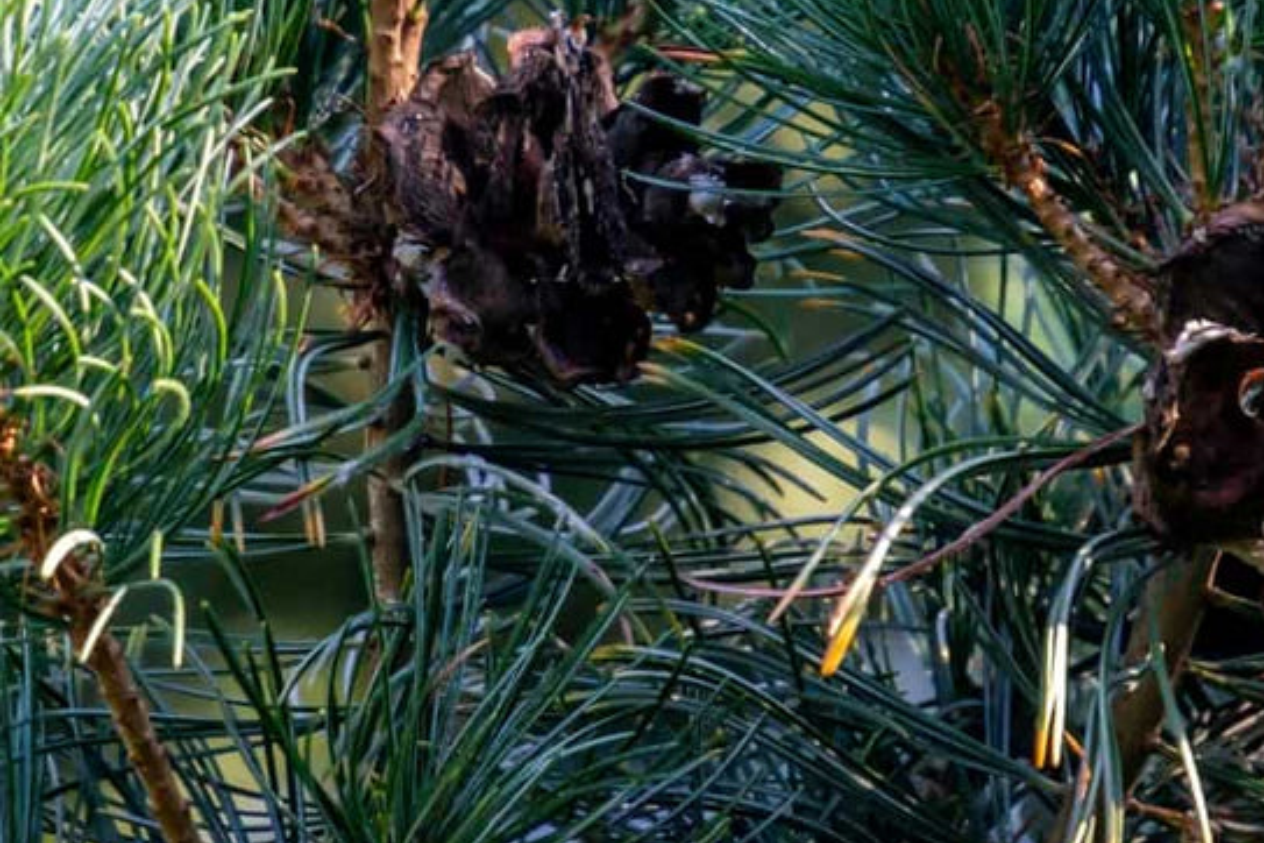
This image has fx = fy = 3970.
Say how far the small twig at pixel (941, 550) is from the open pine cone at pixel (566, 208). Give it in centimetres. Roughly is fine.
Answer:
The vector from the small twig at pixel (941, 550) to the open pine cone at pixel (566, 208) has a length of 9 centimeters.
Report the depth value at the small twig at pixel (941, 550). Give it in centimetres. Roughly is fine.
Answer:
Measured from the camera, the small twig at pixel (941, 550) is 57 centimeters away.
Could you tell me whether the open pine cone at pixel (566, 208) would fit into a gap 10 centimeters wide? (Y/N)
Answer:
Y
